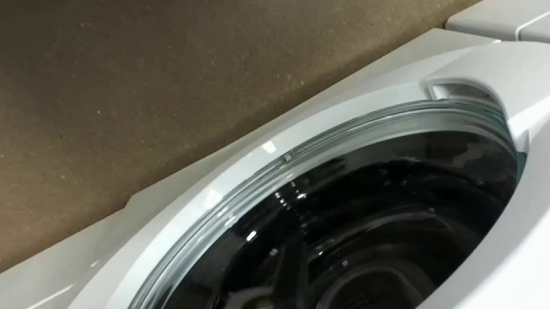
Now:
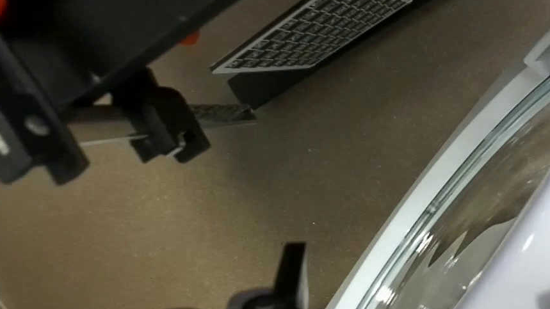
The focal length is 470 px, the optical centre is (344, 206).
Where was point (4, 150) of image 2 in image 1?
out of view
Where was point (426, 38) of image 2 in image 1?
out of view
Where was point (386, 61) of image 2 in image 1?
out of view
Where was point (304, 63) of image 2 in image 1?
out of view
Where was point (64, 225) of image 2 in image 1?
out of view
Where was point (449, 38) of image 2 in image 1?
out of view
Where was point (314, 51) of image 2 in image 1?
out of view
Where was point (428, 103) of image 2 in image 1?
out of view
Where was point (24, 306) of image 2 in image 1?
out of view
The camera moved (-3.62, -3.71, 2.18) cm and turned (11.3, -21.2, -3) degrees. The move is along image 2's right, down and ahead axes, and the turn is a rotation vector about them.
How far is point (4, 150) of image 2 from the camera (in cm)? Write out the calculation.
Match in image 1: out of view, so can't triangulate
Depth by eye ≈ 16.0 cm
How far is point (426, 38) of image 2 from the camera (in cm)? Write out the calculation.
Match in image 1: out of view, so can't triangulate
Depth by eye ≈ 81.1 cm
